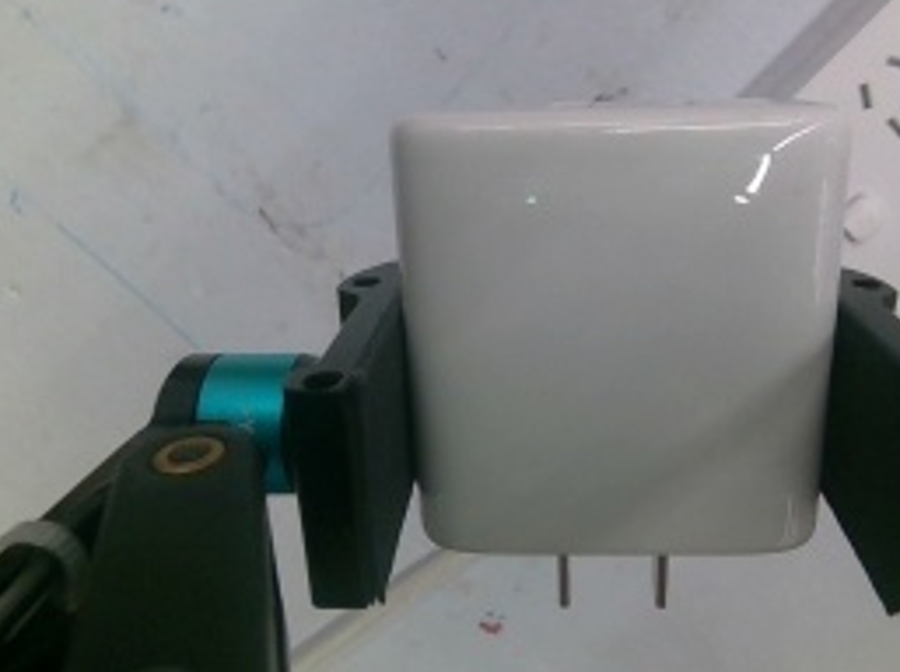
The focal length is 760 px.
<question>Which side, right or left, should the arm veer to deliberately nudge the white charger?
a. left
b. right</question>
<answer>b</answer>
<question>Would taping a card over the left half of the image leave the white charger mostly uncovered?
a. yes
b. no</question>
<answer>a</answer>
